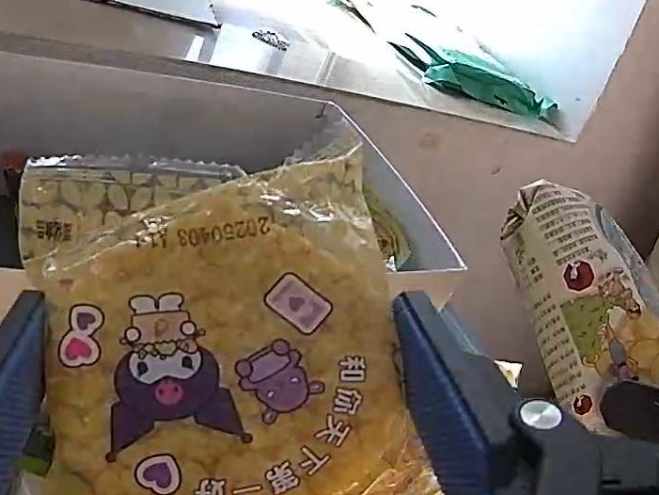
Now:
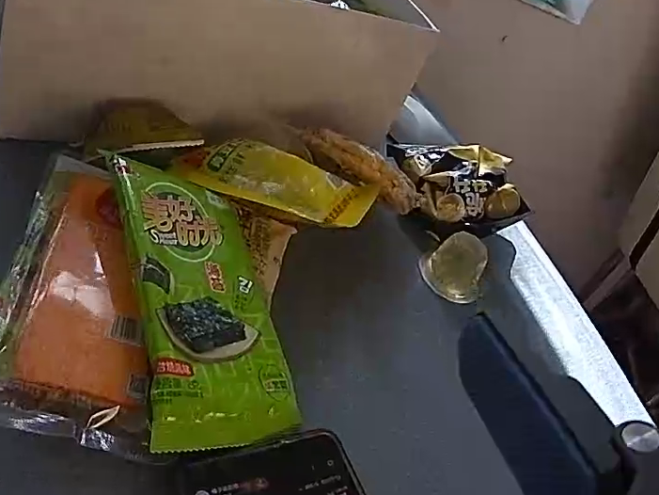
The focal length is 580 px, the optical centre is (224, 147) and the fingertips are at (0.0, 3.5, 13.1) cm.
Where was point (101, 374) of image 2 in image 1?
out of view
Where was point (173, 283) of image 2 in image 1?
out of view
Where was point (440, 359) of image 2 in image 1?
out of view
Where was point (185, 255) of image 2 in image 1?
out of view
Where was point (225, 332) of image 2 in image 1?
out of view
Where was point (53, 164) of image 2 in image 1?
[17, 490]
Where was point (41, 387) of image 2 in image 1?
out of view
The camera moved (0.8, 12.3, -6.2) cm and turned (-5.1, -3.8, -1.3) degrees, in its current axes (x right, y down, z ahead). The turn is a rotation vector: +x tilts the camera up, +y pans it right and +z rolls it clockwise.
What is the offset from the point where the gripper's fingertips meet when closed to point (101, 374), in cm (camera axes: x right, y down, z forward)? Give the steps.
In image 1: out of view, so can't triangulate
Estimated depth ≈ 20.6 cm
Right of the camera ≈ -4.7 cm
Down from the camera ≈ 8.7 cm
Offset = (right, down, depth) - fingertips = (-4.7, 8.7, 20.6) - (0.0, 3.5, 13.1) = (-4.7, 5.2, 7.5) cm
Would the fingertips close on that exact spot? no
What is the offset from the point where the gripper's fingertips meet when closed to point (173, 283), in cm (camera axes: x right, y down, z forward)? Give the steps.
In image 1: out of view, so can't triangulate
Estimated depth ≈ 23.5 cm
Right of the camera = (x - centre x) × depth / focal length = (173 - 224) × 23.5 / 580 = -2.1 cm
Down from the camera = (y - centre y) × depth / focal length = (283 - 147) × 23.5 / 580 = 5.5 cm
Offset = (right, down, depth) - fingertips = (-2.1, 5.5, 23.5) - (0.0, 3.5, 13.1) = (-2.1, 2.0, 10.4) cm
Would the fingertips close on that exact spot? no
